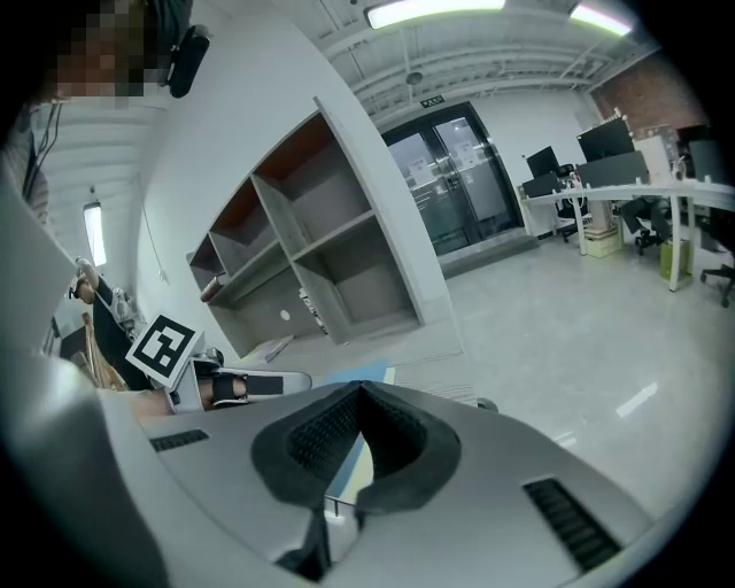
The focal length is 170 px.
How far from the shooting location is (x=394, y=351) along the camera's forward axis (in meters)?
0.344

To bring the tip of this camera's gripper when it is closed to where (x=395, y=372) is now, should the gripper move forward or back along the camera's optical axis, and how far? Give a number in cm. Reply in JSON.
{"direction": "forward", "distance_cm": 17.8}

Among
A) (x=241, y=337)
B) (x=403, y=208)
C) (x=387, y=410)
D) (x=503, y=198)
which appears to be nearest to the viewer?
(x=387, y=410)

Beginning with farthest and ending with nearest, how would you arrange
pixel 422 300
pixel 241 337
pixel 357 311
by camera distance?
1. pixel 241 337
2. pixel 357 311
3. pixel 422 300

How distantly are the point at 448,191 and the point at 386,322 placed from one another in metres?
2.910

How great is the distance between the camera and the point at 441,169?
228.6 cm

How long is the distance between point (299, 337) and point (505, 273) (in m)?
2.335

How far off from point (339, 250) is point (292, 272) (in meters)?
0.208

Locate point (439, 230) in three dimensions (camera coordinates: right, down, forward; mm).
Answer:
(1246, -1111, 2661)

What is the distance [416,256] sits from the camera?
1.550 feet

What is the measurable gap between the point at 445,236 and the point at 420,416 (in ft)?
10.203

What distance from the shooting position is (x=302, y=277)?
440mm

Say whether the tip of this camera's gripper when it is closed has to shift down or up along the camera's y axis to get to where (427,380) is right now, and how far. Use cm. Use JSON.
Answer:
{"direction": "down", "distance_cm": 7.3}

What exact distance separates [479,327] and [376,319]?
3.940 feet

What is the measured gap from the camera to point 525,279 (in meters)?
1.485

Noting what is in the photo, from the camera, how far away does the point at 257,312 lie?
0.748m

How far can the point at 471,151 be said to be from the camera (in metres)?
2.026

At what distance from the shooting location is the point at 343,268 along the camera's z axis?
0.540m

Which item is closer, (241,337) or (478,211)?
(241,337)

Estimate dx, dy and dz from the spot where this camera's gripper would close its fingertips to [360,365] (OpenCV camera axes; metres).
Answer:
(-0.003, 0.093, 0.243)

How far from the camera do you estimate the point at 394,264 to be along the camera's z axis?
1.599ft

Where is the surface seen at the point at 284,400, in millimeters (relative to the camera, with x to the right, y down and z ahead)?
(-42, 54, 78)

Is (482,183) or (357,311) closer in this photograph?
(357,311)

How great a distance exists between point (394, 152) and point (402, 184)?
2888 mm

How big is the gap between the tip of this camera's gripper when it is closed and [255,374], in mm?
111

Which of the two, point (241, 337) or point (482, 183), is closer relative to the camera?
point (241, 337)

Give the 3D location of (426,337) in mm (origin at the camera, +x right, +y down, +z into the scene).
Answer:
(128, 83, 341)
